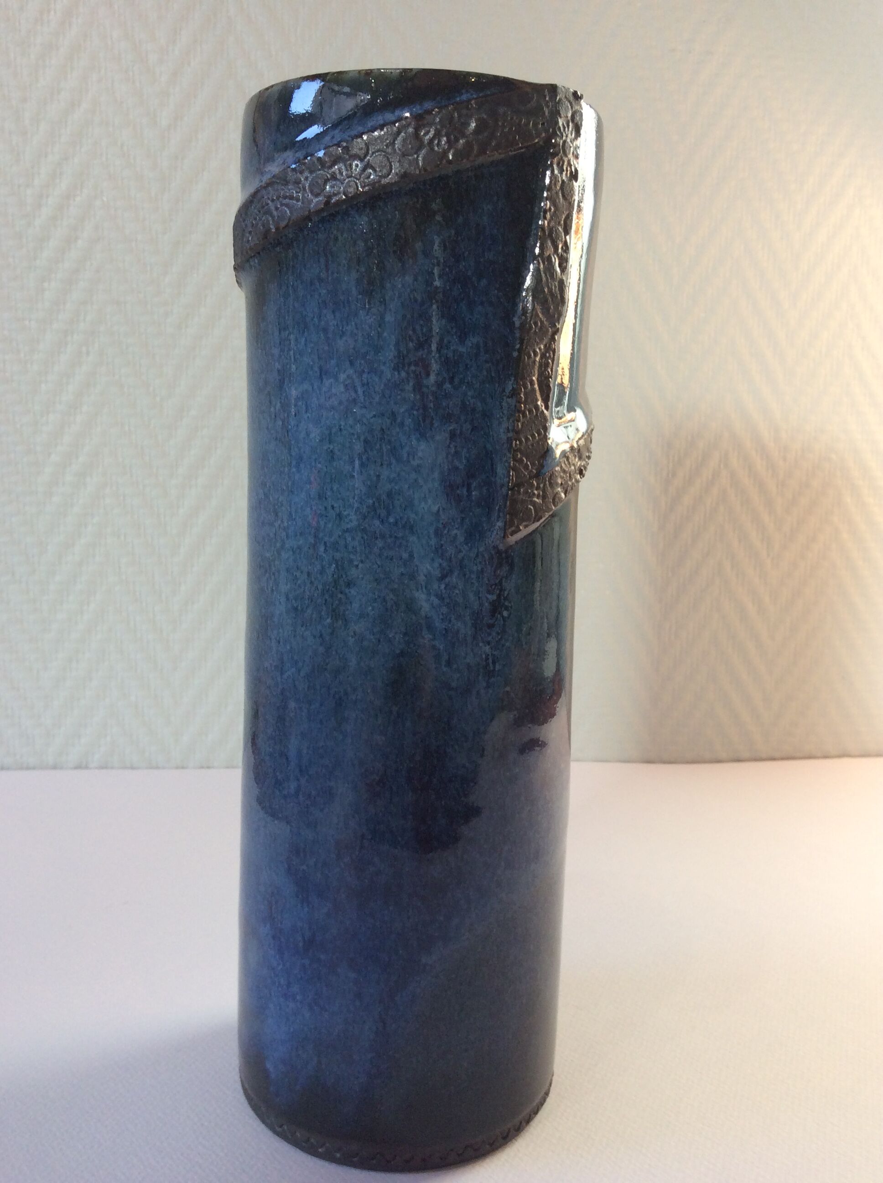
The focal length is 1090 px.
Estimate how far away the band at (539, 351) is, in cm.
28.9
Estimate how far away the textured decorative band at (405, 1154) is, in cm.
31.6
